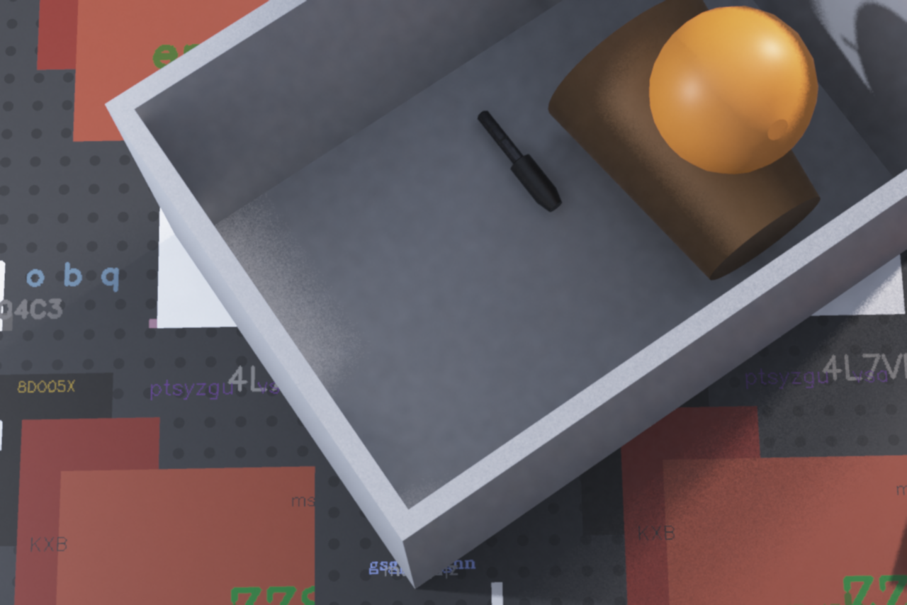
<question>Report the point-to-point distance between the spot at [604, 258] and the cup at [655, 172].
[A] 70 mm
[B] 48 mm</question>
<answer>A</answer>
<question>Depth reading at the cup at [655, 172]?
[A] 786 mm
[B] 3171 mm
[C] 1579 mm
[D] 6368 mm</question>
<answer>A</answer>
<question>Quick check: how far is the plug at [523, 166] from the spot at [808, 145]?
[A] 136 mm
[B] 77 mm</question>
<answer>A</answer>
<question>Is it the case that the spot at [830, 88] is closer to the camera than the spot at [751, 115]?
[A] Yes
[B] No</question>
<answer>B</answer>
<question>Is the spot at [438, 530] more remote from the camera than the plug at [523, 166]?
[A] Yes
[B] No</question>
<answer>B</answer>
